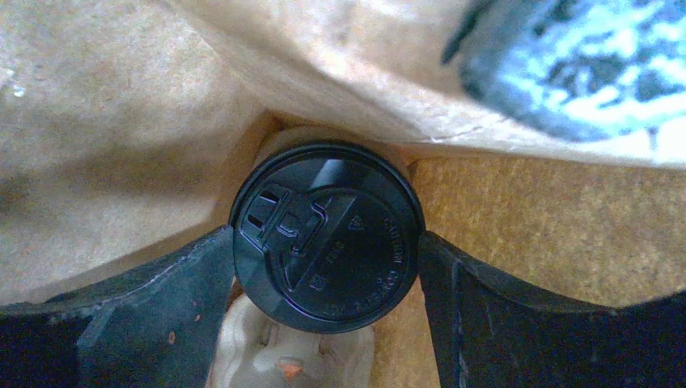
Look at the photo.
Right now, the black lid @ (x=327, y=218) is 0.6 in from the gripper tips.
